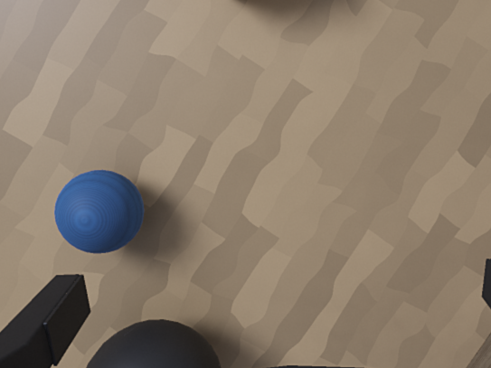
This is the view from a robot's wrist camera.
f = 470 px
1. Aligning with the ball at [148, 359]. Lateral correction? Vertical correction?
5.7 centimetres left, 7.2 centimetres down
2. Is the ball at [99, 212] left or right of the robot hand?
Left
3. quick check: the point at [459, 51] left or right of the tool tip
Right
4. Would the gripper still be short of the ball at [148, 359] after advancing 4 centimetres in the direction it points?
Yes
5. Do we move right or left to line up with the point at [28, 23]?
Left
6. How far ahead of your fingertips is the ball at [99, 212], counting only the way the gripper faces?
8.5 centimetres
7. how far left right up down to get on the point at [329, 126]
2.5 centimetres right, 1.2 centimetres up
